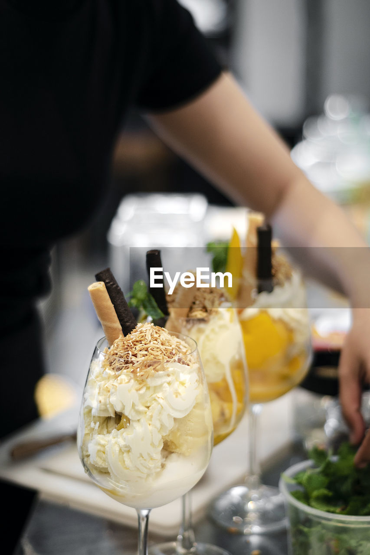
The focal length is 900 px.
Prompt: Along the viewing direction, how far away is the chocolate wafer roll located at (157, 290)?
1) 23.4 inches 2) 12.4 inches
Response: 1) 23.4 inches

Prompt: Is the mint leaf sprig located at (144, 301) farther from the camera than the dessert glass in background located at (265, 368), or is it the other way around?
1) the dessert glass in background 2) the mint leaf sprig
Response: 1) the dessert glass in background

Prompt: Next: point (162, 17) or the rolled wafer cookie located at (250, 261), which is closer to the camera?
1) point (162, 17) 2) the rolled wafer cookie located at (250, 261)
Response: 2) the rolled wafer cookie located at (250, 261)

Prompt: Which is the more distant of point (194, 292) and point (17, 153)?
1) point (17, 153) 2) point (194, 292)
Response: 1) point (17, 153)

Prompt: How far is the rolled wafer cookie located at (250, 261) from the dessert glass in background located at (265, 368)?
1) 3.4 inches 2) 7.2 inches
Response: 1) 3.4 inches

Prompt: How far into the scene is point (298, 356), counting from the camera?
1) 49.0 inches 2) 28.1 inches
Response: 2) 28.1 inches

